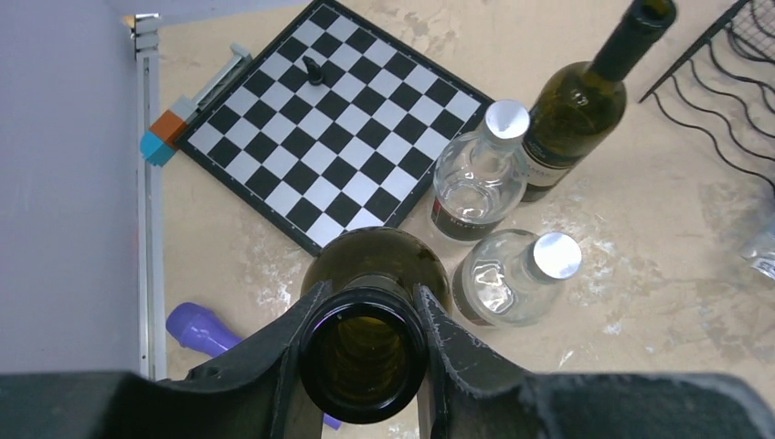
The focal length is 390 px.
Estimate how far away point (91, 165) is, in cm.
49.0
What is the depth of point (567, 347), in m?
0.472
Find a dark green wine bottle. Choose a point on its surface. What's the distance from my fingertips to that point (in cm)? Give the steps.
Where the fingertips would meet: at (372, 287), depth ≈ 14.8 cm
Dark green wine bottle: at (577, 112), depth ≈ 33.2 cm
Forward = object depth - fingertip depth = 33.2 - 14.8 = 18.4 cm
Right of the fingertips ≈ 16.4 cm
Down from the fingertips ≈ -11.8 cm
Distance = √(forward² + right² + down²) = √(18.4² + 16.4² + (-11.8)²) = 27.3 cm
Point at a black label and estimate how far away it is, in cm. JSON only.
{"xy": [461, 230], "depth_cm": 42.9}
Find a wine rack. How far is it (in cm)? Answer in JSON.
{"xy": [714, 84], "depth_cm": 56.0}
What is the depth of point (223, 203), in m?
0.529
